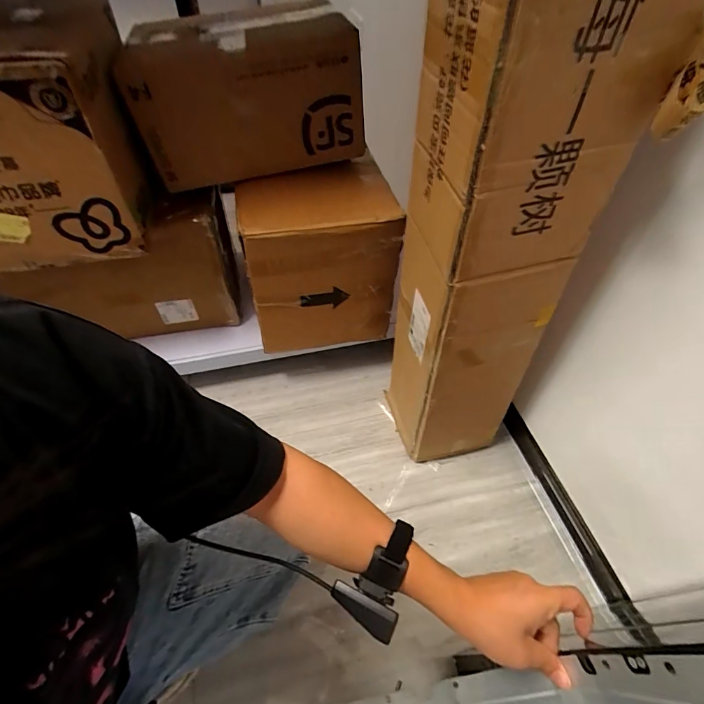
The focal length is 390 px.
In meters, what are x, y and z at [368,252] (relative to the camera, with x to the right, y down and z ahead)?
(0.032, -0.193, 0.763)

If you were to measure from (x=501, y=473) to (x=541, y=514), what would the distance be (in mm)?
114

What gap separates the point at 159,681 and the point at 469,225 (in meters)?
0.645

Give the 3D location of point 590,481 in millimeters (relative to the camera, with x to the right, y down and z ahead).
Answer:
(475, 258, 782)

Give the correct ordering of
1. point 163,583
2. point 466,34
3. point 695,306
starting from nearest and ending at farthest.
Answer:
point 466,34 → point 163,583 → point 695,306

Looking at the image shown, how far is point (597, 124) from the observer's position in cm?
39.6

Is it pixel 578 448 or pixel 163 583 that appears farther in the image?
pixel 578 448

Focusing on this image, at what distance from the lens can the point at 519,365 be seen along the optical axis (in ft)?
2.268

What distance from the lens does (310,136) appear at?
733 mm

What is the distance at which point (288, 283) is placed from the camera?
2.581 ft

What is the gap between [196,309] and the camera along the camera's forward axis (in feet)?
3.043

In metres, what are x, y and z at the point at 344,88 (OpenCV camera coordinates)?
(-0.013, -0.456, 0.679)

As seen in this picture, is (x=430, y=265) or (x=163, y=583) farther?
(x=430, y=265)

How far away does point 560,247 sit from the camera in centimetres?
51.3

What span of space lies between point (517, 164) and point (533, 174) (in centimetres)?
2.6

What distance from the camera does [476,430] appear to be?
0.878m

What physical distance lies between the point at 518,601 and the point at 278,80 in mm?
794

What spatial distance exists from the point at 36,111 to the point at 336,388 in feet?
2.545

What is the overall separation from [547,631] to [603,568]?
1.630ft

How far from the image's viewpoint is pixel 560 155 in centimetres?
41.2

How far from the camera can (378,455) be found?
0.939 meters

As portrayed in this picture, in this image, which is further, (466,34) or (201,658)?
(201,658)

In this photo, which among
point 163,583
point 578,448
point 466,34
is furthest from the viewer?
point 578,448
